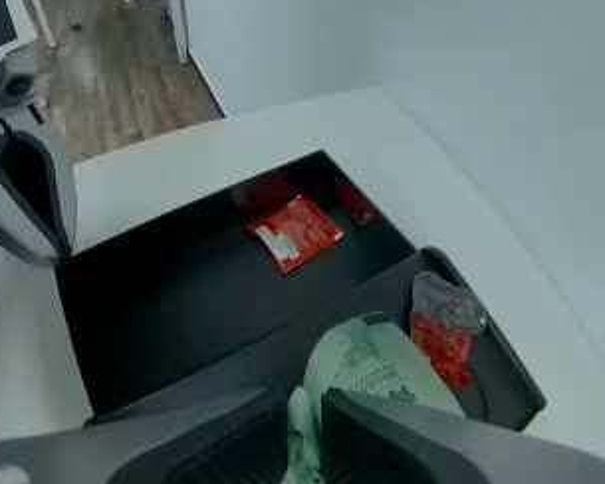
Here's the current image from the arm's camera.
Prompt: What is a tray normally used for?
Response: A tray is used for holding or carrying small items together.

Prompt: Estimate the camera's range to the larger black tray located at (179, 286).
Response: That's 24.5 cm.

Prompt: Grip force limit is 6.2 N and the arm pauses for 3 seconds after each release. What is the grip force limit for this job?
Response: The grip force limit is 6.2 N.

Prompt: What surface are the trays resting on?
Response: They are on a white tabletop.

Prompt: How far would I have to move to get from the larger black tray located at (179, 286) to the green-and-white packet located at (362, 369) in a straight line?
Response: About 18.8 cm apart.

Prompt: How far from the camera would you say the green-and-white packet located at (362, 369) is?
Response: It's 10.9 cm away.

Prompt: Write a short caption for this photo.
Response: A gripper holds a pale green packet over black trays with red packets in them.

